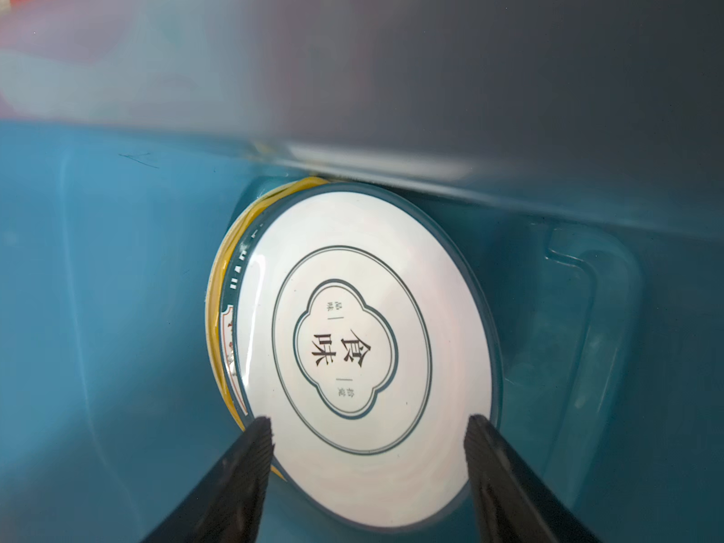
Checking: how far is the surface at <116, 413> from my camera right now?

Estimated at 22.4 cm.

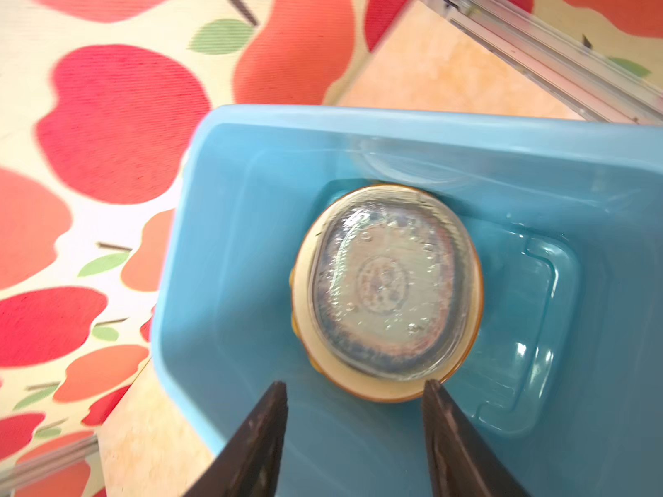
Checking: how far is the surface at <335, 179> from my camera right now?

Estimated at 34.6 cm.

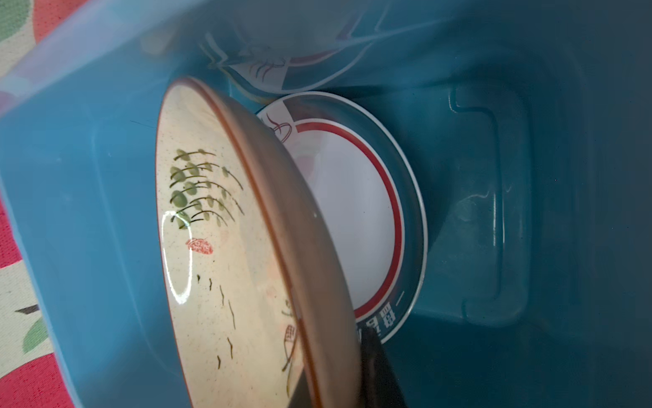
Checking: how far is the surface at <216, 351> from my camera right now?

Estimated at 18.2 cm.

